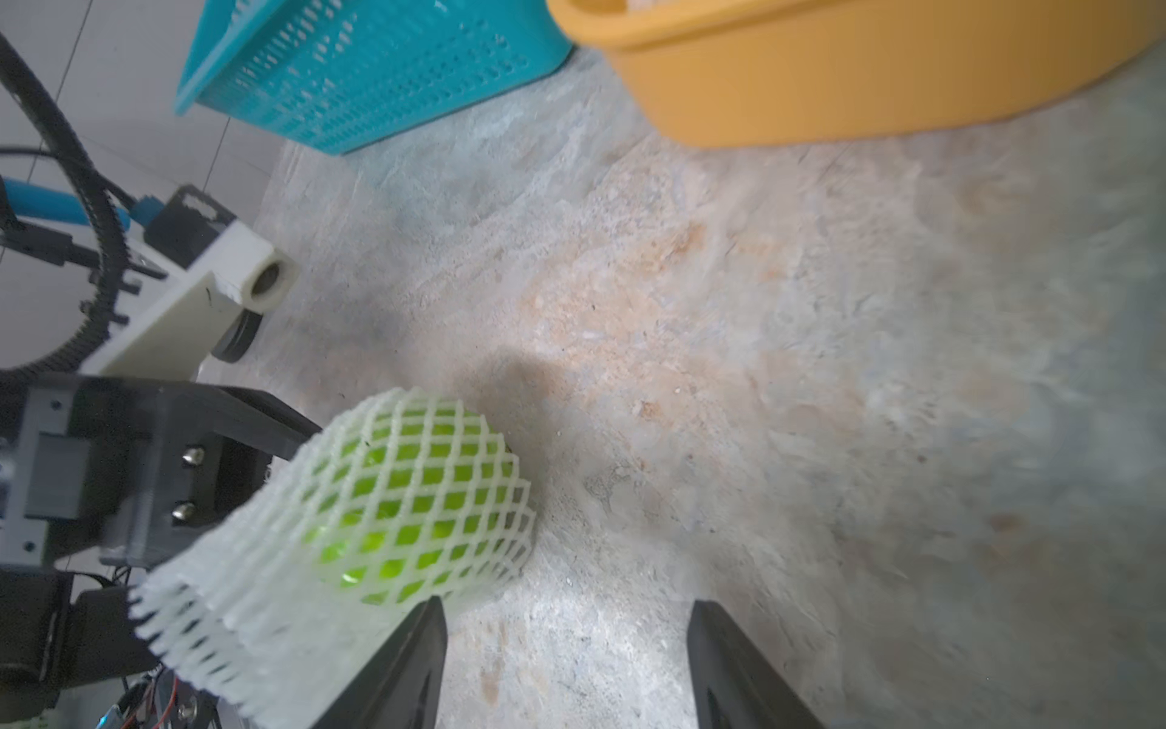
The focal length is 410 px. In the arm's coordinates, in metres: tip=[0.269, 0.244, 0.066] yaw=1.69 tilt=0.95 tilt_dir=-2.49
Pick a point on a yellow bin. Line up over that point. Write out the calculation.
Yellow bin: pixel (735, 71)
Where the gripper would land: (663, 591)
Gap right in the picture ≈ 0.051 m
Gap up in the picture ≈ 0.128 m
Picture right, in the arm's axes = (cos(yaw), sin(yaw)) = (cos(1.69), sin(1.69)) = (-0.119, 0.993)
Picture up, in the arm's axes = (-sin(yaw), cos(yaw)) = (-0.993, -0.119)
Move = gap right × picture right + gap up × picture up = 0.051 × (-0.119, 0.993) + 0.128 × (-0.993, -0.119) = (-0.133, 0.035) m
Goal = tip + move = (0.269, 0.244) + (-0.133, 0.035) = (0.136, 0.279) m
Distance to move = √((-0.133)² + 0.035²) = 0.138 m
Lined up before moving (within 0.02 m)? 0.138 ≥ 0.02, so no
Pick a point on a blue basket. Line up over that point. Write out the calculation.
Blue basket: pixel (334, 71)
Where the gripper would land: (663, 591)
Gap right in the picture ≈ -0.150 m
Gap up in the picture ≈ 0.252 m
Picture right, in the arm's axes = (cos(yaw), sin(yaw)) = (cos(1.69), sin(1.69)) = (-0.119, 0.993)
Picture up, in the arm's axes = (-sin(yaw), cos(yaw)) = (-0.993, -0.119)
Move = gap right × picture right + gap up × picture up = -0.150 × (-0.119, 0.993) + 0.252 × (-0.993, -0.119) = (-0.232, -0.179) m
Goal = tip + move = (0.269, 0.244) + (-0.232, -0.179) = (0.037, 0.065) m
Distance to move = √((-0.232)² + (-0.179)²) = 0.293 m
Lined up before moving (within 0.02 m)? 0.293 ≥ 0.02, so no
